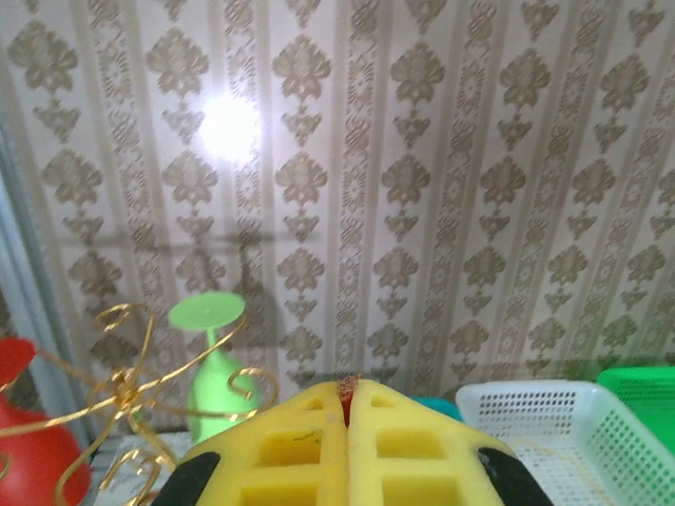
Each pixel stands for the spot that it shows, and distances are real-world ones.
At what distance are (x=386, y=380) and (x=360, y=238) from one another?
0.895 feet

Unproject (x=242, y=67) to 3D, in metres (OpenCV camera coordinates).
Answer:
(-0.115, -0.216, 0.476)

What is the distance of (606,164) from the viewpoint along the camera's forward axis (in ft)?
1.92

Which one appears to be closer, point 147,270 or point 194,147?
point 194,147

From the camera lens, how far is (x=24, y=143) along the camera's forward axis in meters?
0.48

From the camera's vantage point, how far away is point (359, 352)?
2.221 feet

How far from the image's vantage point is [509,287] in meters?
0.66

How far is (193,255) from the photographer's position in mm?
569

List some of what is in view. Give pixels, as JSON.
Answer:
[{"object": "red cable", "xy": [347, 387]}]

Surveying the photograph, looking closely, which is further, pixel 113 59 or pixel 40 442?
pixel 113 59

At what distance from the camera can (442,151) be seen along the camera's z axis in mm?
547

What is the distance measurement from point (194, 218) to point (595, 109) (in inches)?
21.93

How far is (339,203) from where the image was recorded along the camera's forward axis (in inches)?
22.14

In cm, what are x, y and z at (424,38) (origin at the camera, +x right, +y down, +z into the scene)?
(9.9, -25.6, 48.5)

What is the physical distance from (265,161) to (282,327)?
0.26 m

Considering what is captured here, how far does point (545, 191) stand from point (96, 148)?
0.60 metres

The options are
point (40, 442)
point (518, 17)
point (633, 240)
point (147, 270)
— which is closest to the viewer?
point (40, 442)

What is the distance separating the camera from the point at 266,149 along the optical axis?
1.702 feet
